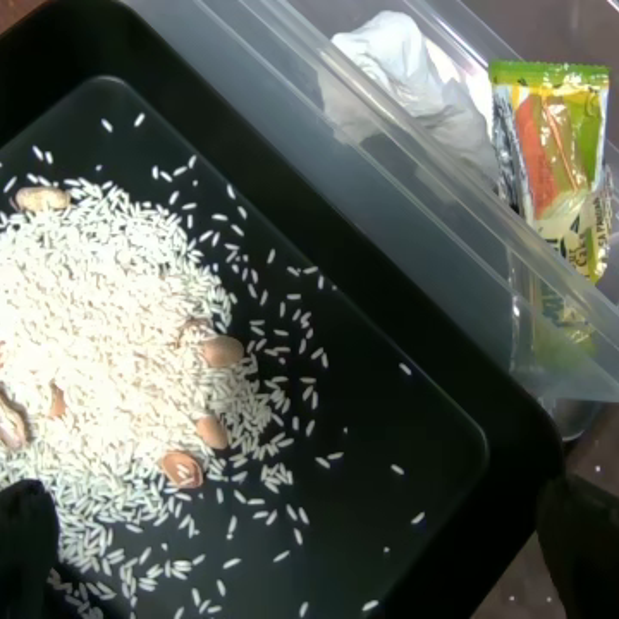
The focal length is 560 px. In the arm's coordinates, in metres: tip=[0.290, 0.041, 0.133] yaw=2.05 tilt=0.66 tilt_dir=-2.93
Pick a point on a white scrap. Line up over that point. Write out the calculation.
White scrap: at (401, 78)
Going straight down, the gripper lands at: (222, 450)
Error right in the picture ≈ 0.067 m
Error up in the picture ≈ 0.153 m
Picture right, in the arm's axes = (cos(yaw), sin(yaw)) = (cos(2.05), sin(2.05)) = (-0.461, 0.887)
Picture up, in the arm's axes = (-sin(yaw), cos(yaw)) = (-0.887, -0.461)
Move = error right · picture right + error up · picture up = 0.067 · (-0.461, 0.887) + 0.153 · (-0.887, -0.461) = (-0.167, -0.011) m
New position = tip + move = (0.290, 0.041) + (-0.167, -0.011) = (0.123, 0.030) m
Distance to move = √((-0.167)² + (-0.011)²) = 0.167 m
Lined up to begin with (within 0.02 m)? 0.167 ≥ 0.02, so no
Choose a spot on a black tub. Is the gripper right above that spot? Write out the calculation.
Black tub: at (427, 396)
Going straight down, the gripper lands at: (222, 450)
Error right in the picture ≈ 0.091 m
Error up in the picture ≈ 0.023 m
Picture right, in the arm's axes = (cos(yaw), sin(yaw)) = (cos(2.05), sin(2.05)) = (-0.461, 0.887)
Picture up, in the arm's axes = (-sin(yaw), cos(yaw)) = (-0.887, -0.461)
Move = error right · picture right + error up · picture up = 0.091 · (-0.461, 0.887) + 0.023 · (-0.887, -0.461) = (-0.062, 0.070) m
New position = tip + move = (0.290, 0.041) + (-0.062, 0.070) = (0.228, 0.111) m
Distance to move = √((-0.062)² + 0.070²) = 0.094 m
Lined up (within 0.02 m)? 0.094 ≥ 0.02, so no
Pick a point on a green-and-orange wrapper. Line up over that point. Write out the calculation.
Green-and-orange wrapper: at (556, 157)
Going straight down, the gripper lands at: (222, 450)
Error right in the picture ≈ 0.142 m
Error up in the picture ≈ 0.128 m
Picture right, in the arm's axes = (cos(yaw), sin(yaw)) = (cos(2.05), sin(2.05)) = (-0.461, 0.887)
Picture up, in the arm's axes = (-sin(yaw), cos(yaw)) = (-0.887, -0.461)
Move = error right · picture right + error up · picture up = 0.142 · (-0.461, 0.887) + 0.128 · (-0.887, -0.461) = (-0.179, 0.067) m
New position = tip + move = (0.290, 0.041) + (-0.179, 0.067) = (0.111, 0.108) m
Distance to move = √((-0.179)² + 0.067²) = 0.191 m
Lined up to begin with (within 0.02 m)? 0.191 ≥ 0.02, so no
